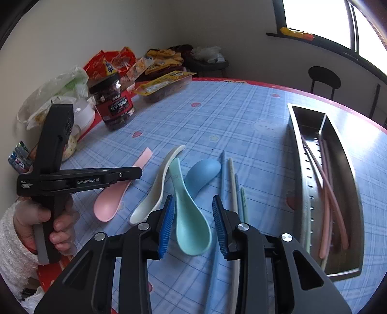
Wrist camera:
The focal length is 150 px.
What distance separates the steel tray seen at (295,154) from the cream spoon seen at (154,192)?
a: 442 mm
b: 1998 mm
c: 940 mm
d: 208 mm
d
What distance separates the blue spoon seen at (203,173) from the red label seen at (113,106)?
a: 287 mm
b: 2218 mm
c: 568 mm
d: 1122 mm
a
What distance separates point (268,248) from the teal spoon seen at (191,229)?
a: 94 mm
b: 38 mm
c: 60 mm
a
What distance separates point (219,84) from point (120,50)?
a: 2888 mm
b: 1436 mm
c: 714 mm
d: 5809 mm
c
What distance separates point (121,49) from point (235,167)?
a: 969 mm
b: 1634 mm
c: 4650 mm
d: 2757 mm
a
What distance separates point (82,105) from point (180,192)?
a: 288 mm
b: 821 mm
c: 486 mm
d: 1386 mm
c
